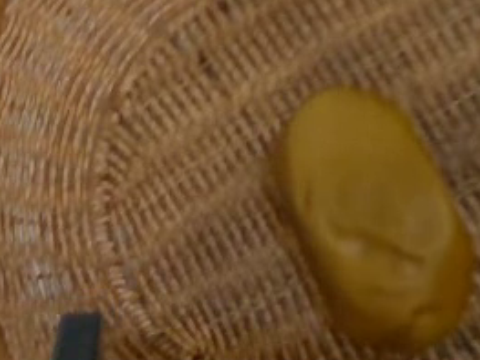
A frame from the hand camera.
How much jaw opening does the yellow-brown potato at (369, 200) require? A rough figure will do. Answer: About 2 in across.
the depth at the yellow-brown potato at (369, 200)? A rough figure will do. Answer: Maybe 14 in.
